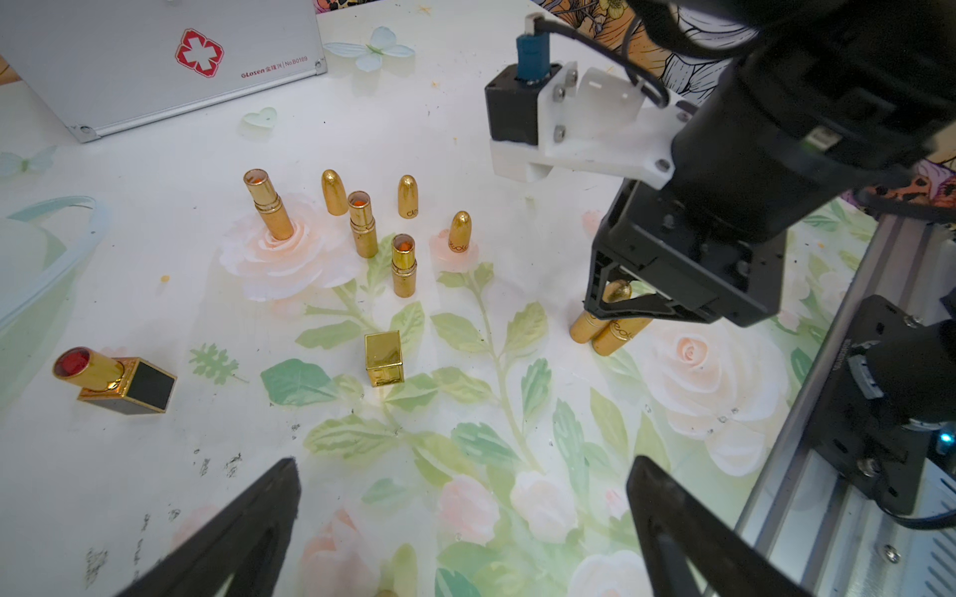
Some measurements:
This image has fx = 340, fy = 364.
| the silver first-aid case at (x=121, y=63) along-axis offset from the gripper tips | 11.6 inches |
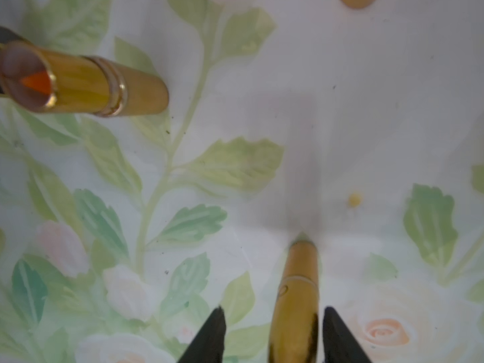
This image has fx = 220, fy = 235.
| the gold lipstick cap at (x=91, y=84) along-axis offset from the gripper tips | 0.6 inches |
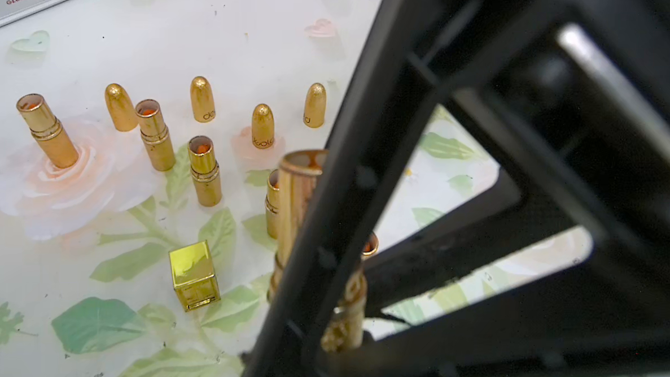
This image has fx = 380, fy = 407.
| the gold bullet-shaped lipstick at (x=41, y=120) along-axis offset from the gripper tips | 7.2 inches |
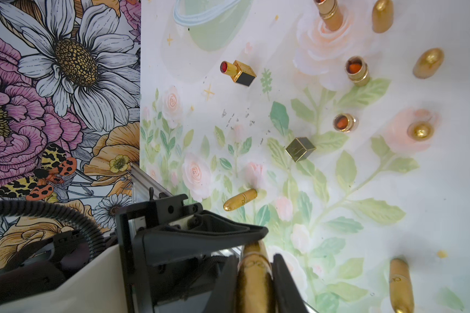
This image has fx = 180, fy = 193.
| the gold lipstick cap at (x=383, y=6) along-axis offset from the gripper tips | 6.0 inches |
